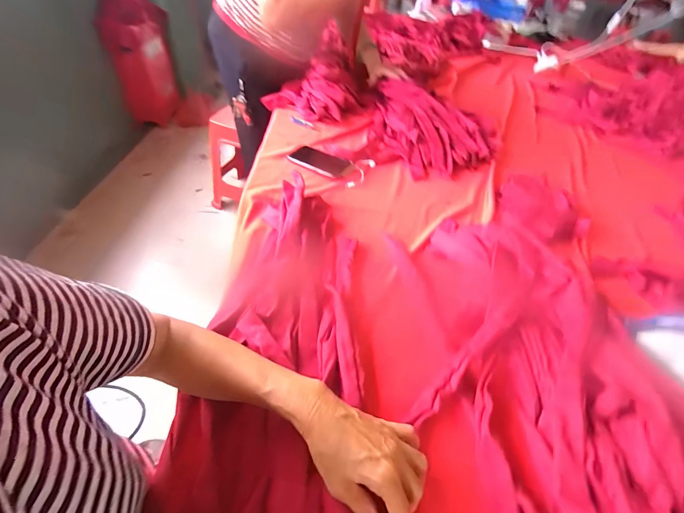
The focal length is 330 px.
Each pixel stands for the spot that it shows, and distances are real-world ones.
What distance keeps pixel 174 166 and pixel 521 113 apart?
207.7 cm

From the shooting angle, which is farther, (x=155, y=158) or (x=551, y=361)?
(x=155, y=158)

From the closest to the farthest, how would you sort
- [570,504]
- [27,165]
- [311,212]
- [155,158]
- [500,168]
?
[570,504], [311,212], [500,168], [27,165], [155,158]

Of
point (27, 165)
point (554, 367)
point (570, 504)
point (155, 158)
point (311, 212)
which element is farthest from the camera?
point (155, 158)

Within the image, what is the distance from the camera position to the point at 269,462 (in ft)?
1.151

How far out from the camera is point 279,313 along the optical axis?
45.4 cm

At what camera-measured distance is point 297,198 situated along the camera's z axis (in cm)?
63.4

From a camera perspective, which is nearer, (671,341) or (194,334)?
(194,334)

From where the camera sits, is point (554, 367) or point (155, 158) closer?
point (554, 367)

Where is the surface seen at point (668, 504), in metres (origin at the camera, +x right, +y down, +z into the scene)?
(0.313, 0.238, 0.312)

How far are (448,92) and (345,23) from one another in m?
0.648

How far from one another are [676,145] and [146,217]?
2550 millimetres

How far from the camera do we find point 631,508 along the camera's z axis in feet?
1.025

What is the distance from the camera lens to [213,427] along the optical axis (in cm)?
36.3

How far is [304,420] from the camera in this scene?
0.309 metres

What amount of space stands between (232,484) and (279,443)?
0.058m

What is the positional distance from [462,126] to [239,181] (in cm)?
157.0

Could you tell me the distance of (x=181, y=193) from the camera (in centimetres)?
196.1

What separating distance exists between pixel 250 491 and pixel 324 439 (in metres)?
0.111

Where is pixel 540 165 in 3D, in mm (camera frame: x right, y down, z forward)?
(749, -343, 1230)

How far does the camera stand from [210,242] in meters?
1.810

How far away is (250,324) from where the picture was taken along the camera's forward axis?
44.0 cm

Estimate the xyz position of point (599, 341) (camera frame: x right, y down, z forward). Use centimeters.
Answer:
(33.6, 11.1, 42.5)
